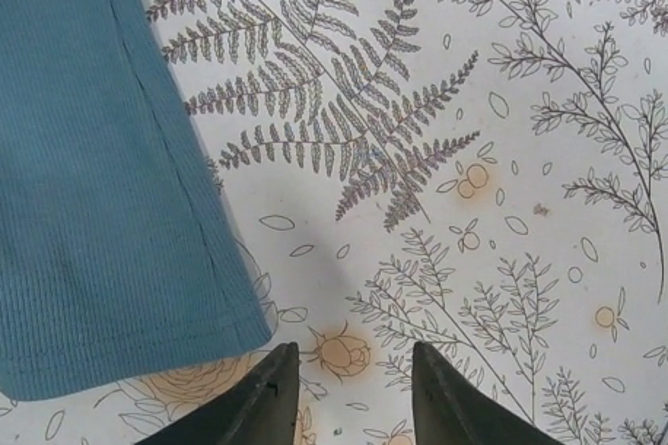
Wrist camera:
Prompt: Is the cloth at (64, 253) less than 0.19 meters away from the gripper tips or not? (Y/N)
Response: Y

